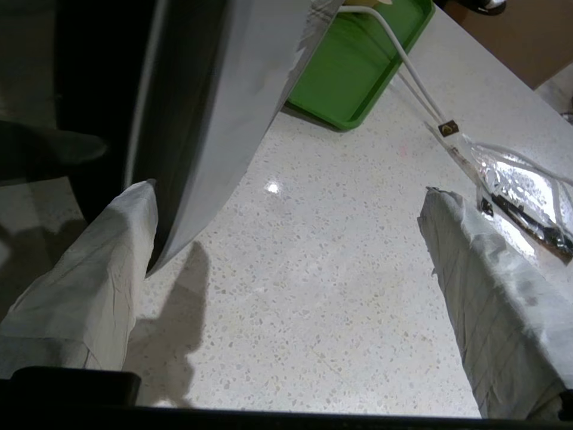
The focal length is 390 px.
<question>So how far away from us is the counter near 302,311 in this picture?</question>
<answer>about 0.299 metres</answer>
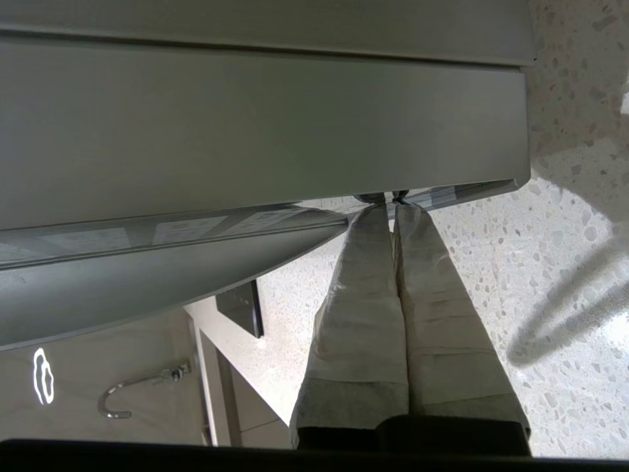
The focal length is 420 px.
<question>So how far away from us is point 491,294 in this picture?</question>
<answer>about 0.170 metres</answer>
